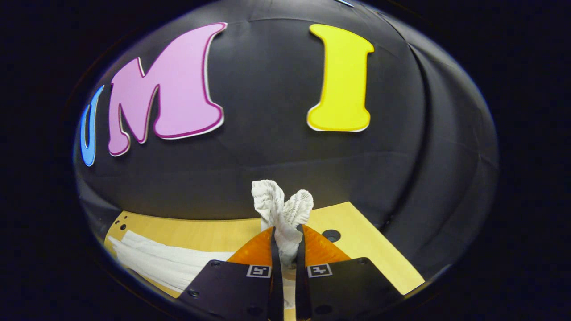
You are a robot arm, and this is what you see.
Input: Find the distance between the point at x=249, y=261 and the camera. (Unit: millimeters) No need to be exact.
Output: Roughly 60mm from the viewpoint.
